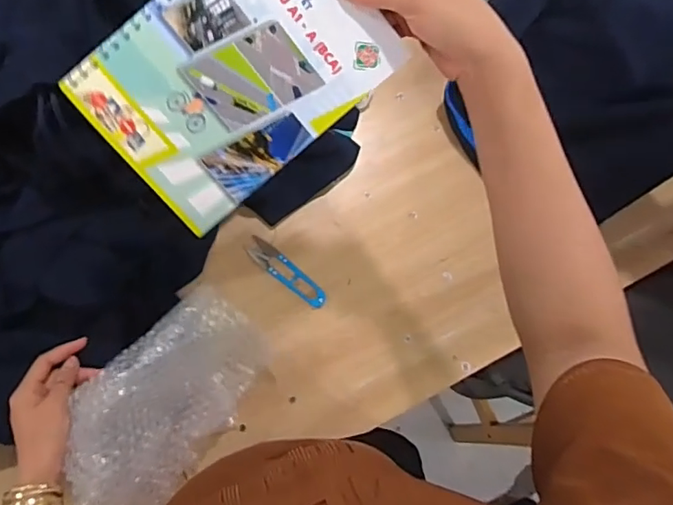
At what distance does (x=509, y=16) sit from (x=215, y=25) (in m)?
0.468

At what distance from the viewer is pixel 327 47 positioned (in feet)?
1.209

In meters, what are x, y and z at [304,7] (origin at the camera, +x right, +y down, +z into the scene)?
(-0.022, -0.172, 0.355)

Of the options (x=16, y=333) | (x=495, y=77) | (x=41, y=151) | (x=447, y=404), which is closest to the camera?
(x=495, y=77)

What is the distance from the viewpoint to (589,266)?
373mm

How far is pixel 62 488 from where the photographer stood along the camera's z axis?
491mm

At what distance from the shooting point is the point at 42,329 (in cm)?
52.9

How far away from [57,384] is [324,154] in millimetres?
403

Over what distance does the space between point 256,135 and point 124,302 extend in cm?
30.8

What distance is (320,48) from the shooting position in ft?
1.206

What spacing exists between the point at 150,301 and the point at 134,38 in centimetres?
34.2

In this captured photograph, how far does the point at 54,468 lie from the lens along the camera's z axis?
48.8cm

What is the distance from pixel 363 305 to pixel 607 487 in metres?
0.401

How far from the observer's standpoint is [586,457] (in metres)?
0.292

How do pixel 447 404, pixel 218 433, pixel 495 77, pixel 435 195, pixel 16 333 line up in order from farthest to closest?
pixel 447 404 → pixel 435 195 → pixel 218 433 → pixel 16 333 → pixel 495 77

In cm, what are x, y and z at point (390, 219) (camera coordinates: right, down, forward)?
(6.7, -4.5, 68.7)

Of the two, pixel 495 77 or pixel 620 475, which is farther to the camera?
pixel 495 77

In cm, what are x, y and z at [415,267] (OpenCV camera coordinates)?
(9.6, 1.7, 67.7)

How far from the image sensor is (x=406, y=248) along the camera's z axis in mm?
682

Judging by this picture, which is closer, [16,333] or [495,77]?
[495,77]

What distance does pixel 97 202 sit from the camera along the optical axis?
0.534 m

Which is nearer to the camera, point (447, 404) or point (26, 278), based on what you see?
point (26, 278)

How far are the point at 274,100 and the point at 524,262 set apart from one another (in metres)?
0.211
